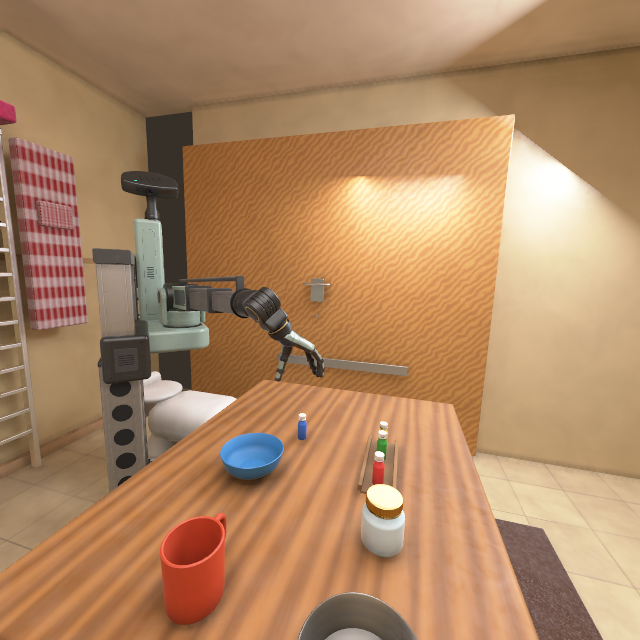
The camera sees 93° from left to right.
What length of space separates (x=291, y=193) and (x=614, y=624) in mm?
2665

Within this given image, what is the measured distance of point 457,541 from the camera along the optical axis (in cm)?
55.9

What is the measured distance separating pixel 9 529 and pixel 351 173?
106.78 inches

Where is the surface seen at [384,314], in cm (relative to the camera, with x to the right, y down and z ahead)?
(45.8, -3.9, 215.8)

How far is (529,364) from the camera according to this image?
2045 millimetres

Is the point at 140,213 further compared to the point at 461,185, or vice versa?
the point at 140,213

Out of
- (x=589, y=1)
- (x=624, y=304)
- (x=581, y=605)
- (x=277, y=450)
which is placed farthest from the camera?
(x=624, y=304)

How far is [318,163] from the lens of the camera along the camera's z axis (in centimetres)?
213.4

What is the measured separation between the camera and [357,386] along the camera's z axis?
2.287m

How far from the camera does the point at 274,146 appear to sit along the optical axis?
7.219ft

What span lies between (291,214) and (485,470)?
87.15 inches

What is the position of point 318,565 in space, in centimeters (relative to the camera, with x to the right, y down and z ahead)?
(-0.2, 40.9, 50.6)

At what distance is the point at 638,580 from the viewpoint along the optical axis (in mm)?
1300

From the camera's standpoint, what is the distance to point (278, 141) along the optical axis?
2188mm

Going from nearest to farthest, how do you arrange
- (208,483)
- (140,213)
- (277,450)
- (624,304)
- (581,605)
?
(208,483) < (277,450) < (581,605) < (624,304) < (140,213)

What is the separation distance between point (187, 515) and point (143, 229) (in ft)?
3.972

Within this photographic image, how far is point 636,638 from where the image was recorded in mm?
1088

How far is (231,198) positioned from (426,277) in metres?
1.575

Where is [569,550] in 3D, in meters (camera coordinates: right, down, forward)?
(1.178, 1.088, 1.434)

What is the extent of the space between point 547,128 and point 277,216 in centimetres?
179.0

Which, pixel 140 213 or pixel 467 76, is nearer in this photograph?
pixel 467 76

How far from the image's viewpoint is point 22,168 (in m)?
1.643

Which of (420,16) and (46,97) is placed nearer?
(420,16)
